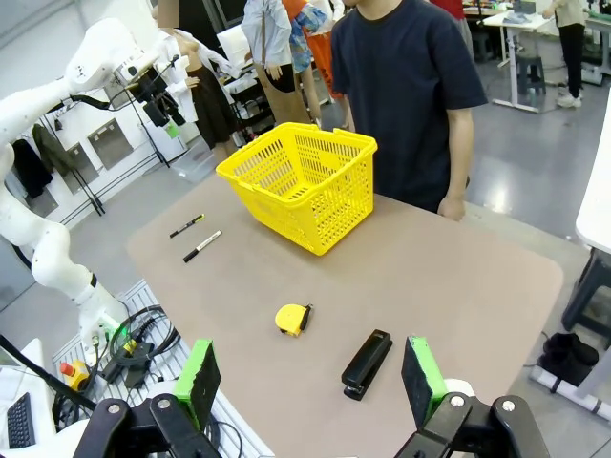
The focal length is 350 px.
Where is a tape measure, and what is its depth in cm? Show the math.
Location: (291, 320)
Endpoints: (275, 314), (308, 322)
Size in the image = sqrt((308 - 275)^2 + (322 - 314)^2) = 34 px
True size ≈ 6.8 cm
Depth = focal length * true size / size in the image = 350 * 6.8 / 34 = 70.0 cm
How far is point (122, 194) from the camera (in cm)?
402.2
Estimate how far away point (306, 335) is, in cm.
63.6
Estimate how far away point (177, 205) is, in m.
1.199
